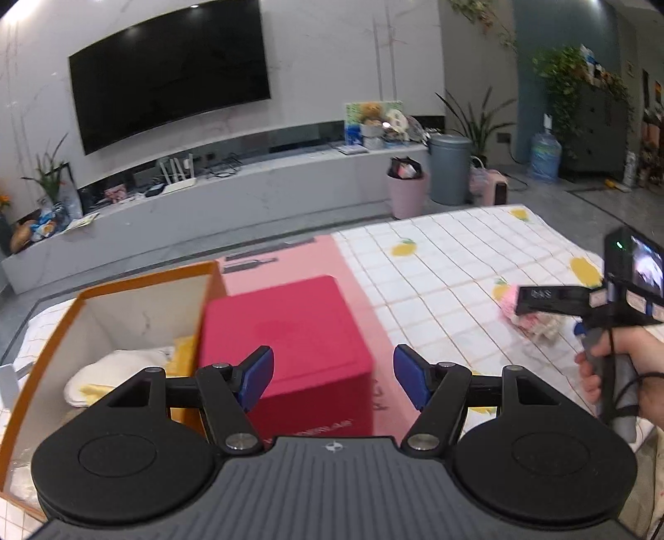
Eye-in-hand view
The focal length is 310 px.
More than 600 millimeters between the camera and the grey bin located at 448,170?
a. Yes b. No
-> a.
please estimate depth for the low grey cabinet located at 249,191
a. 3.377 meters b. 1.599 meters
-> b.
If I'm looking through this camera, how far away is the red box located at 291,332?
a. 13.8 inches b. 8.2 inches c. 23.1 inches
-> b.
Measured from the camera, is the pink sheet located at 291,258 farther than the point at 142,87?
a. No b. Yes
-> a.
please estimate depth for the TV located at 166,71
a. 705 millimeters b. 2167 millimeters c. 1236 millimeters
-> c.
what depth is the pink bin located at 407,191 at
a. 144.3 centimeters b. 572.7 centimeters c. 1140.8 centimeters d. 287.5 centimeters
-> a.
